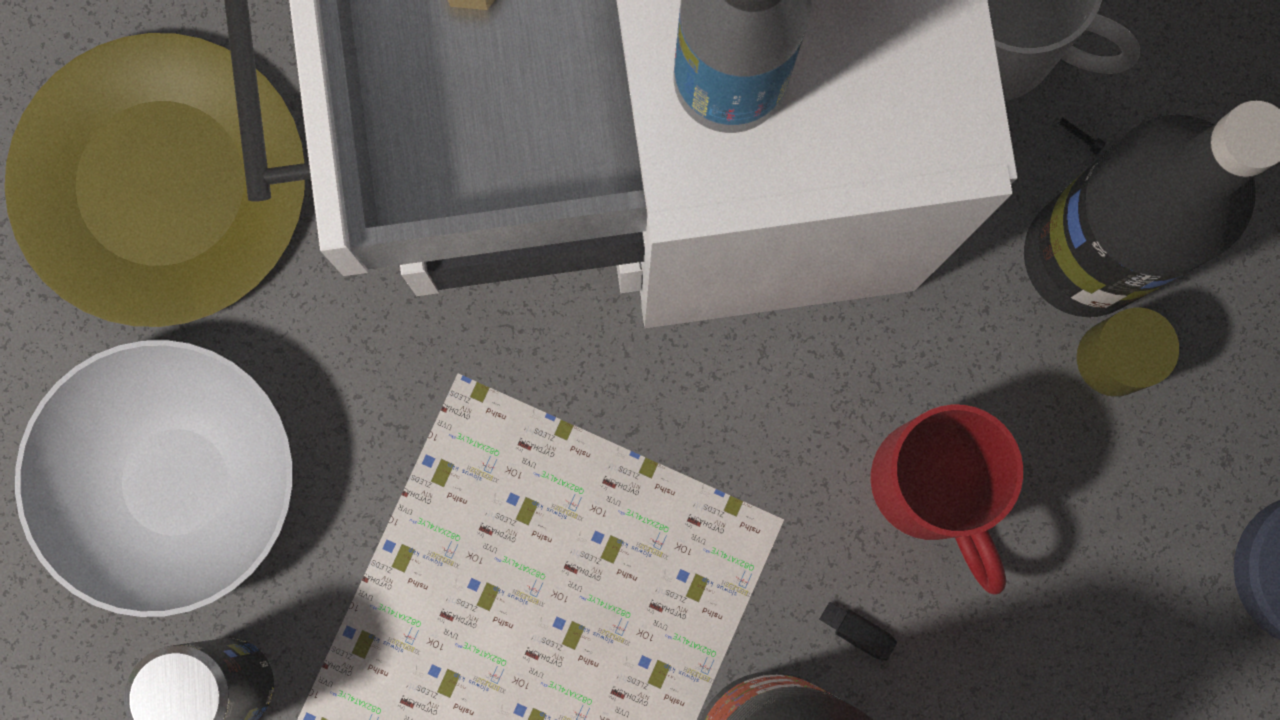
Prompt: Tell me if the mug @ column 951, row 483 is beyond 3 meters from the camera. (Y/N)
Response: N

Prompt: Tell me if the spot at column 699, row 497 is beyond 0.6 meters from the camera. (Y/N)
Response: Y

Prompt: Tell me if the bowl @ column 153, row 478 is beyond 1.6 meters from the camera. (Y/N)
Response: N

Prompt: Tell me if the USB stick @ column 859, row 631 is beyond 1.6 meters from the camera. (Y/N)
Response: N

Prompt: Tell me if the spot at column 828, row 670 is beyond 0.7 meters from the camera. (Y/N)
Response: Y

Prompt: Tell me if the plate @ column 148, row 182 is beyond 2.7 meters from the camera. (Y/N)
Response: N

